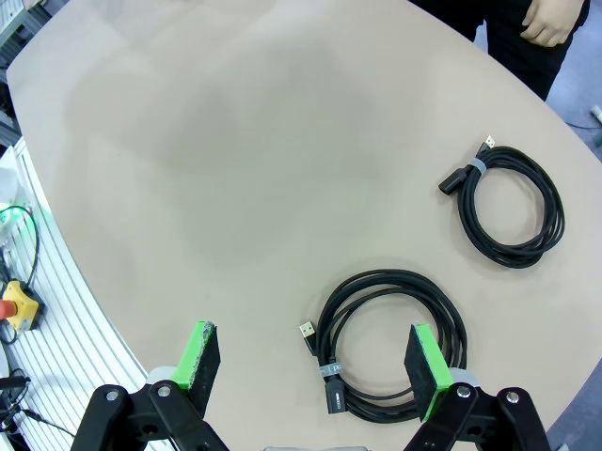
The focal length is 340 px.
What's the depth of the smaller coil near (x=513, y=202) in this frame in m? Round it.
0.33
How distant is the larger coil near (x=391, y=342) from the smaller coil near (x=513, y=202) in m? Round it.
0.21
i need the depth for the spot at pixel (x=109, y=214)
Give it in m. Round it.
0.40
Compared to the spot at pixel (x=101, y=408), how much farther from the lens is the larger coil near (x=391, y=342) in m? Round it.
0.25
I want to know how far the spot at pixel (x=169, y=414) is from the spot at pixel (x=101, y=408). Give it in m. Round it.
0.02
